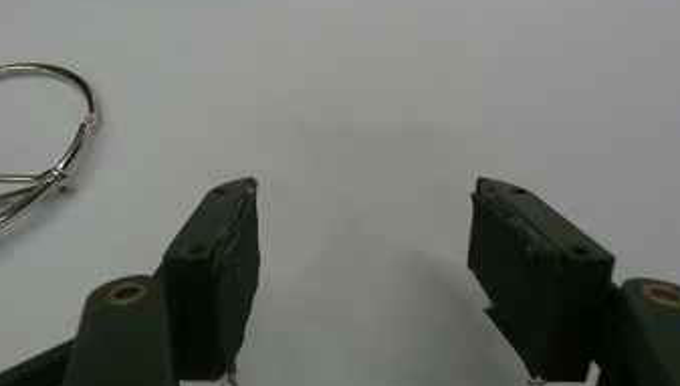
Query: Do you think the point at (342, 294) or the point at (29, 184) is closer to the camera?
Result: The point at (342, 294).
Query: Tell me how far it is between the point at (678, 162) and the point at (186, 184). (in cm)
Result: 15.7 centimeters.
Query: Let me know the depth of the point at (317, 338). (in cm)
Result: 11.5 centimeters.
Query: How far off is the point at (678, 162) from whoever took this picture? (in cm)
Result: 13.9 centimeters.
